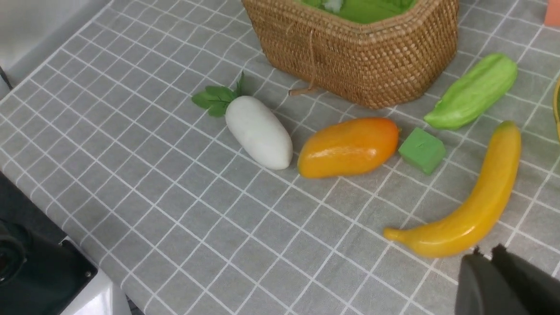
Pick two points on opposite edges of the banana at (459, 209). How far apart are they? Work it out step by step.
Real size ~ 15.0 cm
Opposite edges: (414, 251), (520, 155)
Size in the image = sqrt((520 - 414)**2 + (251 - 155)**2) = 143 px
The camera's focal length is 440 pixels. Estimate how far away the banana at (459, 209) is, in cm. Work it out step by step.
Depth = focal length * real size / size in the image = 440 * 15.0 / 143 = 46.2 cm
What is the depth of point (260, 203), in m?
0.54
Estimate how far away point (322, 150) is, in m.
0.49
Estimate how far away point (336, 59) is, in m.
0.51
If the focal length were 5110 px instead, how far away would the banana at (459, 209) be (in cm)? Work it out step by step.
Depth = focal length * real size / size in the image = 5110 * 15.0 / 143 = 536.0 cm
